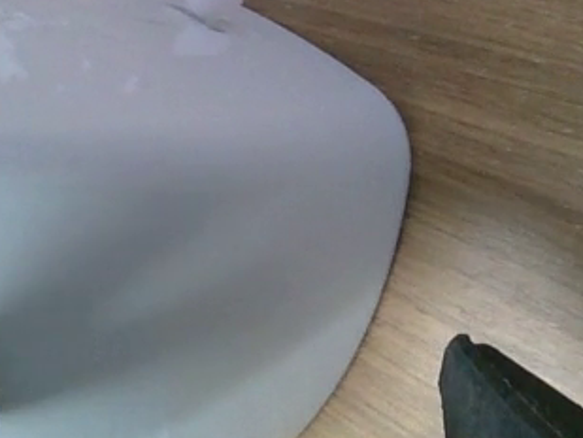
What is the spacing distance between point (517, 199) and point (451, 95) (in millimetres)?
21

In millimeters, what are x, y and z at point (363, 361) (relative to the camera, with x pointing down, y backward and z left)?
(28, -154, -14)

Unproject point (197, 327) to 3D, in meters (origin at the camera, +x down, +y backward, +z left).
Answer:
(0.017, -0.116, 0.015)

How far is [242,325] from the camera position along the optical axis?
4.87 inches

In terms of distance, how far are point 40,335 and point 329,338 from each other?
6.2 centimetres

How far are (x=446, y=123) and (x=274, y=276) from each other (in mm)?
43

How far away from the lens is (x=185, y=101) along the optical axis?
0.110 metres

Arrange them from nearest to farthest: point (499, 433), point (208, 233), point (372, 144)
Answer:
point (499, 433), point (208, 233), point (372, 144)

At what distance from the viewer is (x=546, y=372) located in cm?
13.2

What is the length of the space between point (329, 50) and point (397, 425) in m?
0.075

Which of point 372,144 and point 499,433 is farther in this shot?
point 372,144

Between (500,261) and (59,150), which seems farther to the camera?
(500,261)

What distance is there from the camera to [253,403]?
14.1cm

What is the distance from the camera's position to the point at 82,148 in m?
0.093

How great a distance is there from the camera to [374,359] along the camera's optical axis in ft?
0.501

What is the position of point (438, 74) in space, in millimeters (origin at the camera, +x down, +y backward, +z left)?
(-26, -135, -27)

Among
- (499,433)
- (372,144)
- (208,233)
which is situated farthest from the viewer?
(372,144)

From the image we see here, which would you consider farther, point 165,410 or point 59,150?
point 165,410

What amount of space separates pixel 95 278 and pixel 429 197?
2.65 inches

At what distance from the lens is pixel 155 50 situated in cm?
12.4

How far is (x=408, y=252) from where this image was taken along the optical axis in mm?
145

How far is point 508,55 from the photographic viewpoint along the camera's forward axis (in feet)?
0.417
